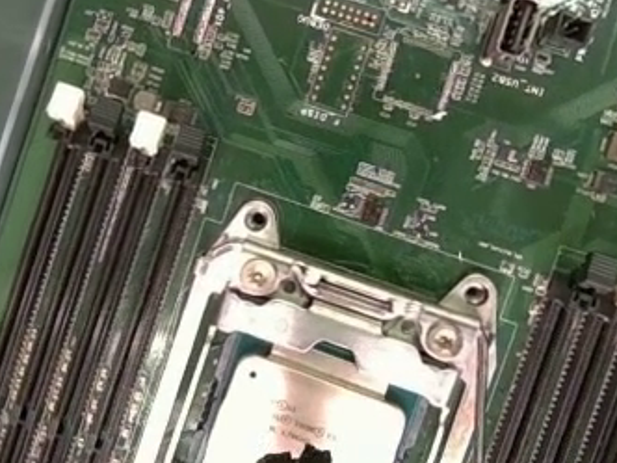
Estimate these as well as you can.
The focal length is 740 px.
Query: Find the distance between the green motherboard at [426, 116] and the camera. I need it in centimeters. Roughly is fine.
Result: It's roughly 18 cm from the lens.
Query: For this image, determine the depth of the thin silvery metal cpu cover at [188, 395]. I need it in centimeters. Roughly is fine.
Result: It's 18 cm away.
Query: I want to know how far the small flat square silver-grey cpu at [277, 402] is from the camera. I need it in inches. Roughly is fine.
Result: The depth is 7 in.
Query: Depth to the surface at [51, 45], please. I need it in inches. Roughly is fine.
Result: Somewhere near 7 in.
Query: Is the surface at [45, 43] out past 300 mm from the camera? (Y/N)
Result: N
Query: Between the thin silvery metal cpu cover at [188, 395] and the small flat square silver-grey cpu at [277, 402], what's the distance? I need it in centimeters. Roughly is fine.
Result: My estimate is 2 cm.
